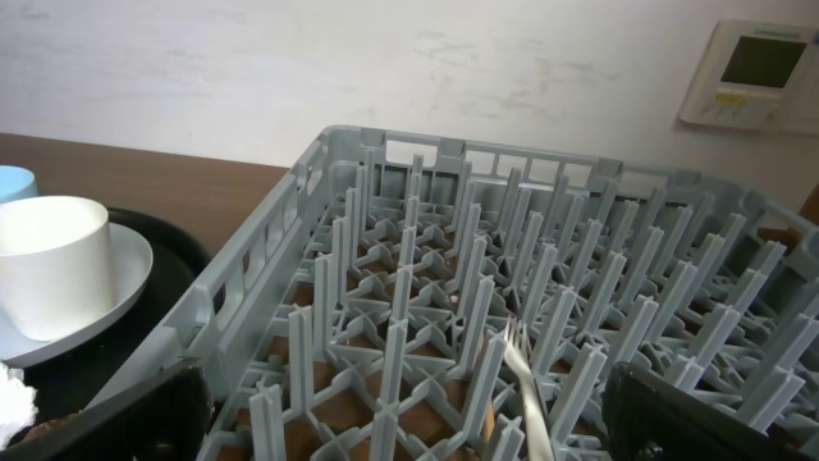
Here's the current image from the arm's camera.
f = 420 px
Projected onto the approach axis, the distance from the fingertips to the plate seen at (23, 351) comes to 5.7 inches.
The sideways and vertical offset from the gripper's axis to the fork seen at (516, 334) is 3.4 inches to the right and 5.7 inches down.
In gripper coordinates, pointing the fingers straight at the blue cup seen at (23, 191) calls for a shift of 11.2 inches to the left and 1.2 inches down.
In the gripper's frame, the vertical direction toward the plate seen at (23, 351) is down.
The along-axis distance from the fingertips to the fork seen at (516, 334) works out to 7.7 inches.
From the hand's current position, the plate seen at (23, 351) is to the left.
